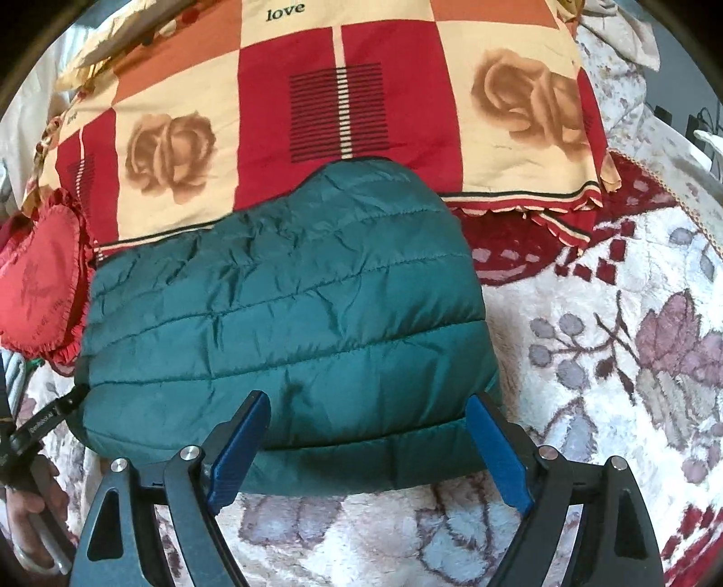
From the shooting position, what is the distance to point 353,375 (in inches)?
5.34

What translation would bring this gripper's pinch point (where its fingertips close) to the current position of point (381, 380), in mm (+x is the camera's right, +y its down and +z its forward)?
(7, -8, 3)

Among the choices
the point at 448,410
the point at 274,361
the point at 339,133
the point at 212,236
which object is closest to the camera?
the point at 448,410

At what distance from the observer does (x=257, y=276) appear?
177 mm

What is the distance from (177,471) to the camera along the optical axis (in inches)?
2.24

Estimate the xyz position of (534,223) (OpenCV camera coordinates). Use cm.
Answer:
(20.3, -11.6, 27.4)

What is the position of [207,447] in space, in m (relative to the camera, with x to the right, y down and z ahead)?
(-0.050, 0.040, 0.071)

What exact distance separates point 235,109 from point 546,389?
0.46 metres

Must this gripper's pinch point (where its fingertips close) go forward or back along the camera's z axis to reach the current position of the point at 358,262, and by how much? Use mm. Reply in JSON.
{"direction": "forward", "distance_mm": 34}

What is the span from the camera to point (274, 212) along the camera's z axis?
233 millimetres

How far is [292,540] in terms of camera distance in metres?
0.13

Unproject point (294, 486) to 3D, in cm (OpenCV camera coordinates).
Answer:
(-3.8, 9.1, 12.9)

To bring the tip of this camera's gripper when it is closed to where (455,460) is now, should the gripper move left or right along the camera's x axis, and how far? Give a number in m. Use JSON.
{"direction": "right", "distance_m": 0.044}

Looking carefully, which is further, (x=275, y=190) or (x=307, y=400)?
(x=275, y=190)

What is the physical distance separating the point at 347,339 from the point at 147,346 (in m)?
0.15

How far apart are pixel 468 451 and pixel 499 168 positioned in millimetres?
306

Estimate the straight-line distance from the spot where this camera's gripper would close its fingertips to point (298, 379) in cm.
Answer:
3.7

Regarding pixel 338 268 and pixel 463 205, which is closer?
pixel 338 268

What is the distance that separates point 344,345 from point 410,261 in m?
0.06

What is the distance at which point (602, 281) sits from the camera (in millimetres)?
213

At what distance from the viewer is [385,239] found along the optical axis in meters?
0.17

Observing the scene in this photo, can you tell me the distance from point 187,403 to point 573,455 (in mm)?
246

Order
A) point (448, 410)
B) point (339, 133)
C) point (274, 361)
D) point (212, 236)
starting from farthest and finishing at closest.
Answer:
1. point (339, 133)
2. point (212, 236)
3. point (274, 361)
4. point (448, 410)

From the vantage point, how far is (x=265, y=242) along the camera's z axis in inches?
8.11

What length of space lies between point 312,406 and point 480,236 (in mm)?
268

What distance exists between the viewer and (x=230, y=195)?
306mm

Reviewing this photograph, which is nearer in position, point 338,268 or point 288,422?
point 288,422
